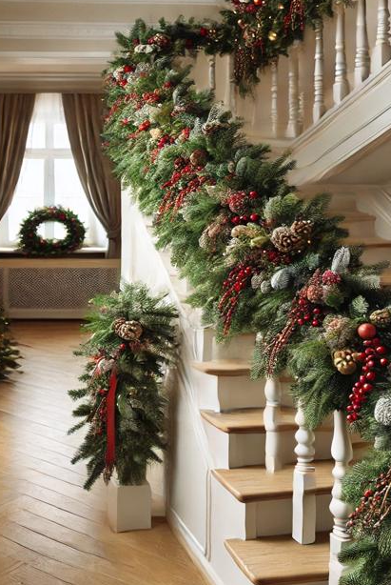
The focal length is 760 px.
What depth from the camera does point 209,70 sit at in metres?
5.78

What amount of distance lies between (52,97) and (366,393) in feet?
28.7

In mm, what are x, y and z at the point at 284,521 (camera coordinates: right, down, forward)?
(327, 830, 2794)

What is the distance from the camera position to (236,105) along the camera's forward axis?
577cm

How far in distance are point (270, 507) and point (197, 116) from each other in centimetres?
197

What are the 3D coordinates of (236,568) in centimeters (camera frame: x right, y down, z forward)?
(15, 100, 283)

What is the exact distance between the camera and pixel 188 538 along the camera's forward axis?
343 cm

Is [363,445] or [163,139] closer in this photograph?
[363,445]

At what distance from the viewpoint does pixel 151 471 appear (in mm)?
4400

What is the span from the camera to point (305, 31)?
16.5ft

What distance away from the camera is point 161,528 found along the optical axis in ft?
12.0

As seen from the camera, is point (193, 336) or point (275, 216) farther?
point (193, 336)

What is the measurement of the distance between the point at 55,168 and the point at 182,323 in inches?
286

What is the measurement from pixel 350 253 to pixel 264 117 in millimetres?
3972

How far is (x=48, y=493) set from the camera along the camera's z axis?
13.4 feet

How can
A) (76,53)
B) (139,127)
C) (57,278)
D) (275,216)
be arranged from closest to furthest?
1. (275,216)
2. (139,127)
3. (76,53)
4. (57,278)

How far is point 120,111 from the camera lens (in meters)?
4.65

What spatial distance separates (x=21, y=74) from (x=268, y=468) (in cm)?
735

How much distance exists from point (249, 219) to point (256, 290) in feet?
1.08

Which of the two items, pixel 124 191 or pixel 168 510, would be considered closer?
pixel 168 510

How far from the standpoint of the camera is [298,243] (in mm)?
2590

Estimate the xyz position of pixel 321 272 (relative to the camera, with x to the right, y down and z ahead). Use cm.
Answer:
(40, -6, 238)

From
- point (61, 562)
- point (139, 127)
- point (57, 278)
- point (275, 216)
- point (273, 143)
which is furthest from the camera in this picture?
point (57, 278)
